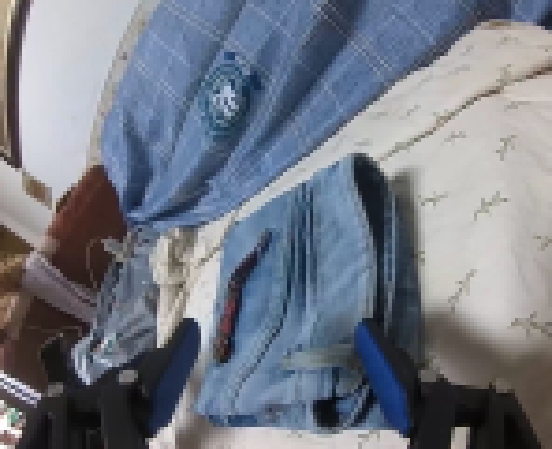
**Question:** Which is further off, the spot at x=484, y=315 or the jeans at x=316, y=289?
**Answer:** The jeans at x=316, y=289.

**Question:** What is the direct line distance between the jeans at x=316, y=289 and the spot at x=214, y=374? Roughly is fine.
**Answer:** About 111 mm.

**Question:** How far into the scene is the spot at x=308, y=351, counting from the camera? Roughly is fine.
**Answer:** About 137 mm.

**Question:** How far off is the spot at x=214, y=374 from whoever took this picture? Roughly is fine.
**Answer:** About 194 mm.

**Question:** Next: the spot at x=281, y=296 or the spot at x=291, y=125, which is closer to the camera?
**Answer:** The spot at x=281, y=296.

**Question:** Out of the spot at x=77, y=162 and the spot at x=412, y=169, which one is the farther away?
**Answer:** The spot at x=77, y=162.

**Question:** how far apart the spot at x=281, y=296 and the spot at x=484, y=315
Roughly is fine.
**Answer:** About 137 mm.

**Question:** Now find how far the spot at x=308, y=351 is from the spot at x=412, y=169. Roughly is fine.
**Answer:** About 173 mm.

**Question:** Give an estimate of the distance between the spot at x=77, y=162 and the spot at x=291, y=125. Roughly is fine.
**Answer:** About 1269 mm.

